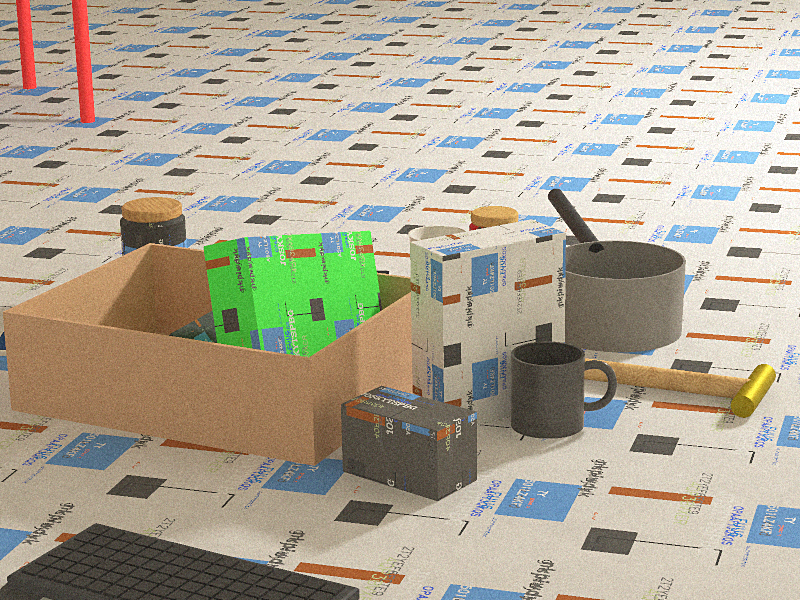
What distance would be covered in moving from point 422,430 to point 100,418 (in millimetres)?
421

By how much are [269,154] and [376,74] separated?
73.5 cm

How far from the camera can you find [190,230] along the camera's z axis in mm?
2858

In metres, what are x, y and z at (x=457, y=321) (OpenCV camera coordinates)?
(0.063, 0.023, 2.028)

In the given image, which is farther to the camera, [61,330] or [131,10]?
[131,10]

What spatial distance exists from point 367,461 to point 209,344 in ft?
0.713

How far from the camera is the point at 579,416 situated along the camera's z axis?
2049 millimetres

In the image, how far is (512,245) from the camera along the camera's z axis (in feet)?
6.693

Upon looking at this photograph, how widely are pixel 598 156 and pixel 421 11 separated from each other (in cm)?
161.3

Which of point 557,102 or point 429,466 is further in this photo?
point 557,102

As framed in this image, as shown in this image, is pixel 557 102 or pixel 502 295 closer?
pixel 502 295

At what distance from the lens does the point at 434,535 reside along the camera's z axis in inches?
71.28

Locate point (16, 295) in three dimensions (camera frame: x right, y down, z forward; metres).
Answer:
(-0.528, -0.006, 2.563)

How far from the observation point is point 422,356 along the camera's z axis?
2070 millimetres

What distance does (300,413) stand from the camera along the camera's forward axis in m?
1.968

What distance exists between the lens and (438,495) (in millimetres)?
1884

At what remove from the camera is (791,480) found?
1.920 meters
